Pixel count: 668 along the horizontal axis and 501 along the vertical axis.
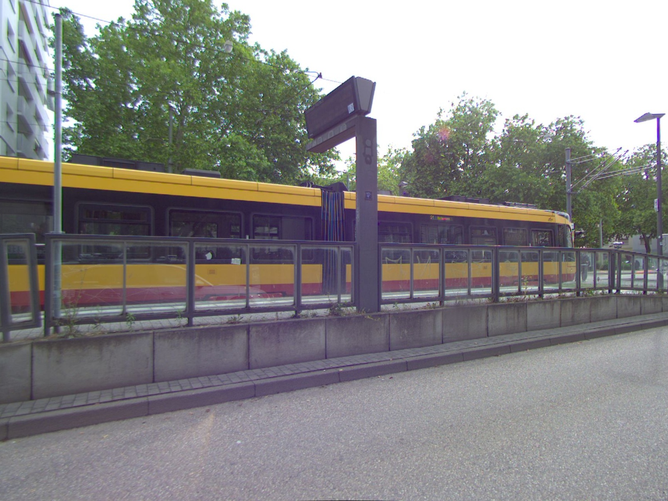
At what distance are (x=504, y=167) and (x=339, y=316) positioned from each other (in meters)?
43.8

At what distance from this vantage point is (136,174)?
31.5 ft

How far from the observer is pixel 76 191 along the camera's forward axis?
29.7 ft

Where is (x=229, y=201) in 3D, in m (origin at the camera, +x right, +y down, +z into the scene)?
(-2.69, -1.21, 10.69)

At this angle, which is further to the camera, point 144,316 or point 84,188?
point 84,188

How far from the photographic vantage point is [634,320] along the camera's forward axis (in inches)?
322

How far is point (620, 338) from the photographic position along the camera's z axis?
23.0 ft

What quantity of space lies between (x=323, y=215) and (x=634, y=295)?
312 inches

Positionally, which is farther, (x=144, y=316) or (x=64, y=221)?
(x=64, y=221)

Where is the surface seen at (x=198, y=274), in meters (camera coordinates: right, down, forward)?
(-3.32, 0.55, 10.22)

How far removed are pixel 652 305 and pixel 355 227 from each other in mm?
8327

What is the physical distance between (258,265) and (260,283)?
1.52 feet

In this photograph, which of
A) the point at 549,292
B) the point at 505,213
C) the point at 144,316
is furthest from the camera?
the point at 505,213

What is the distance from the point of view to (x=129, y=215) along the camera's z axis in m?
11.8

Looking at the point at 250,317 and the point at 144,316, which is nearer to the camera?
the point at 144,316

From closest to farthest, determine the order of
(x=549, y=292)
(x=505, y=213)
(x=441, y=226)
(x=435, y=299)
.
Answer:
(x=435, y=299)
(x=549, y=292)
(x=505, y=213)
(x=441, y=226)

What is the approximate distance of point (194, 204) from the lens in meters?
10.2

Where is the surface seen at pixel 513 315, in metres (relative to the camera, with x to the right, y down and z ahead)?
(3.11, 1.07, 7.01)

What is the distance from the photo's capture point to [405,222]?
1347cm

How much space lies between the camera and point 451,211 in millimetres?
14406

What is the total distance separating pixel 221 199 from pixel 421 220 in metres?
6.62

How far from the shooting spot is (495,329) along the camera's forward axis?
266 inches

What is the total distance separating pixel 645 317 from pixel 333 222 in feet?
25.9
